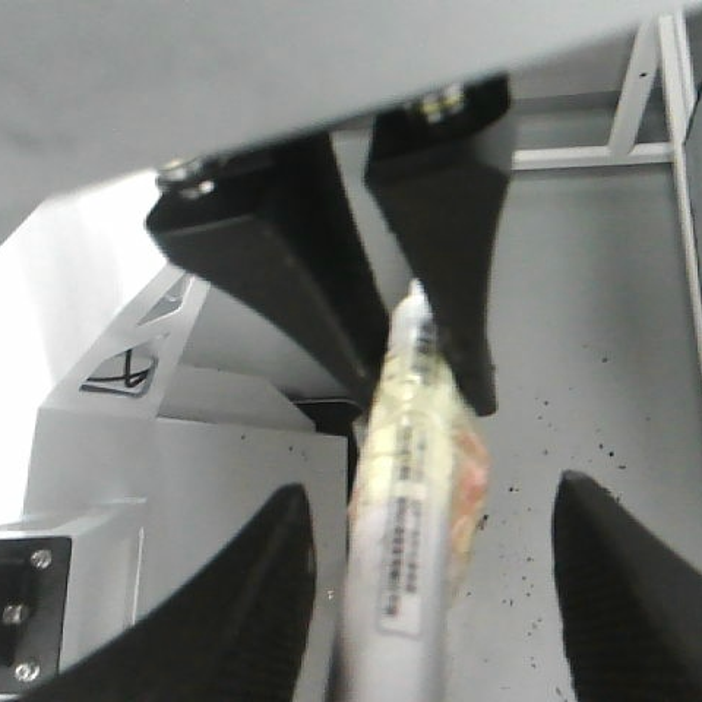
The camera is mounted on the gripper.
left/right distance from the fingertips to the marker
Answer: left 0.2 in
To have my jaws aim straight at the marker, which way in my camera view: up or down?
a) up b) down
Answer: a
